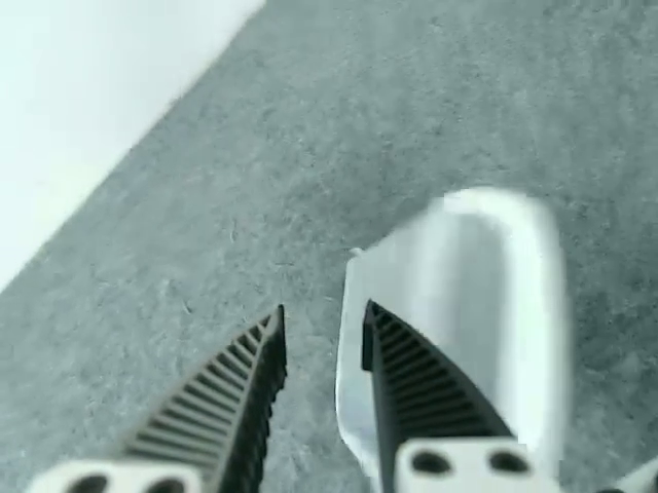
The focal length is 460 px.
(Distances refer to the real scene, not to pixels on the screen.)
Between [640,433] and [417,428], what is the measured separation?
0.908ft

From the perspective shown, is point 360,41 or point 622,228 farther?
point 360,41

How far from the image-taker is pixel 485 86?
0.372m

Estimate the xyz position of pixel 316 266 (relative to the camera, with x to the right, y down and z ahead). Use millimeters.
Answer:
(-11, 13, 366)

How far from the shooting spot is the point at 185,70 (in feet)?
1.515

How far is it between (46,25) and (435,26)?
0.316m

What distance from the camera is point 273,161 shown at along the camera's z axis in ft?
1.327

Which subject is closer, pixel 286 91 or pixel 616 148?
pixel 616 148

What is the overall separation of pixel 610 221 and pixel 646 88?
10.7 centimetres

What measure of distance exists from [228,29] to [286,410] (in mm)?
369

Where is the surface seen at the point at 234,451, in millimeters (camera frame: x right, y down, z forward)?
(-17, 35, 82)

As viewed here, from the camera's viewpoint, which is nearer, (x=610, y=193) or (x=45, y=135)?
(x=610, y=193)

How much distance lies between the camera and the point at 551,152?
1.126ft

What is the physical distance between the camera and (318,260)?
1.202 ft

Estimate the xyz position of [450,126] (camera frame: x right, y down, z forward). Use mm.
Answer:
(96, -98, 369)

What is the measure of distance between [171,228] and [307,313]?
15.2 centimetres

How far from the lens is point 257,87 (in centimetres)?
43.5

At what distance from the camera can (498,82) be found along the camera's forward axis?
0.370 metres

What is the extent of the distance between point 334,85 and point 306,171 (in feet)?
0.277

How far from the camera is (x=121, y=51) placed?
0.417 m

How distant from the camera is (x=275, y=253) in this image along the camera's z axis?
37.8 centimetres
